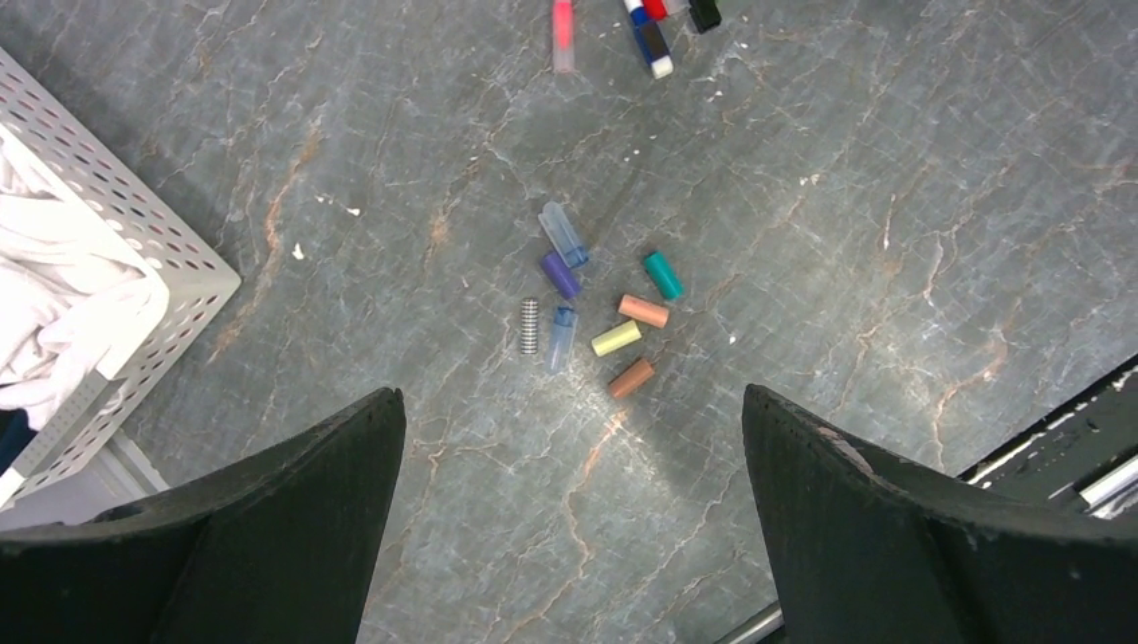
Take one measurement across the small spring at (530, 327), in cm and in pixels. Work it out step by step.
Real span ≈ 3.6 cm
Edges: (530, 298), (530, 354)
Span in pixels = 354 - 298 = 56 px
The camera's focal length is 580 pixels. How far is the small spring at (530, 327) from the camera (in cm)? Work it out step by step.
Distance from the camera = focal length * real span / span in pixels = 580 * 3.6 / 56 = 37.3 cm
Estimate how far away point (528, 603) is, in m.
0.399
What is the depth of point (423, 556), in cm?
40.0
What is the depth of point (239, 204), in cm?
38.0
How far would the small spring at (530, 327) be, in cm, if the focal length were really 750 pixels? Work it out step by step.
Distance from the camera = focal length * real span / span in pixels = 750 * 3.6 / 56 = 48.2 cm
